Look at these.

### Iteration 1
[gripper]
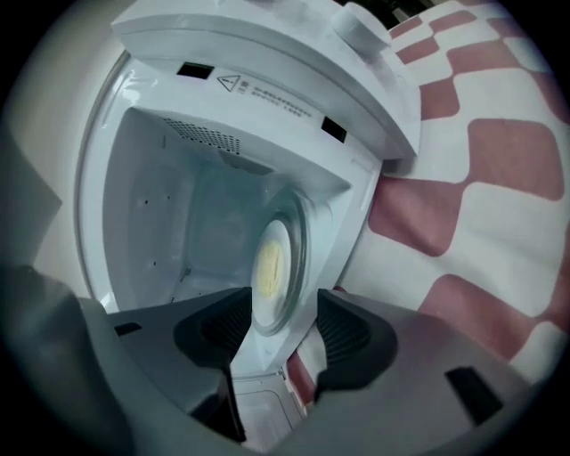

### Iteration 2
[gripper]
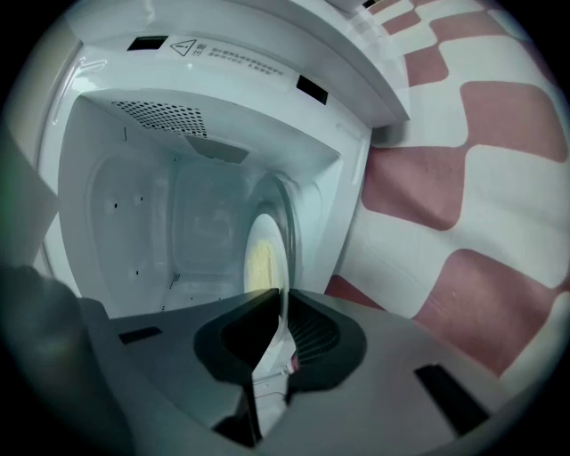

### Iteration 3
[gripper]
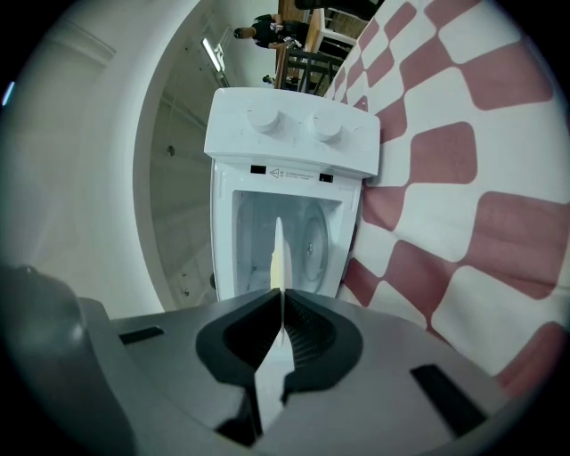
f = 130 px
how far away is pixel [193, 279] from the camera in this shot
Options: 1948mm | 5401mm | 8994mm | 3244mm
3244mm
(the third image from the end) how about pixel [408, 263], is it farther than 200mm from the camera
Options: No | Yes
No
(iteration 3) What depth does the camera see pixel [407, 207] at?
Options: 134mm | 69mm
134mm
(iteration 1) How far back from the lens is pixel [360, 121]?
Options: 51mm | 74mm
74mm
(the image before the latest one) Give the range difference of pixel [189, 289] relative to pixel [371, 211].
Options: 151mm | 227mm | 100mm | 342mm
151mm
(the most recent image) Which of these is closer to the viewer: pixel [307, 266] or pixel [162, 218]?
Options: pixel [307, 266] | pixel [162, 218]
pixel [307, 266]
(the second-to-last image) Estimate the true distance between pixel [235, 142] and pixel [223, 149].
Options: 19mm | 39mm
39mm
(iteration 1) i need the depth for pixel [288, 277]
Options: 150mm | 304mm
150mm
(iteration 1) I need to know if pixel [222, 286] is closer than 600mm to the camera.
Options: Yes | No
Yes
